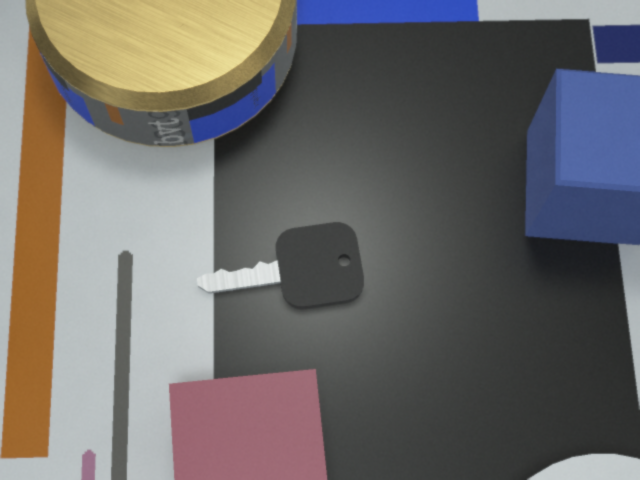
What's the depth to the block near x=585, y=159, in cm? Approx. 30.4 cm.
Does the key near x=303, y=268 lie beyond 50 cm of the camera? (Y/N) N.
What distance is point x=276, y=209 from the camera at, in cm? Approx. 34.7 cm.
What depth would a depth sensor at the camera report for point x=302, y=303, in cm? Approx. 33.3 cm.
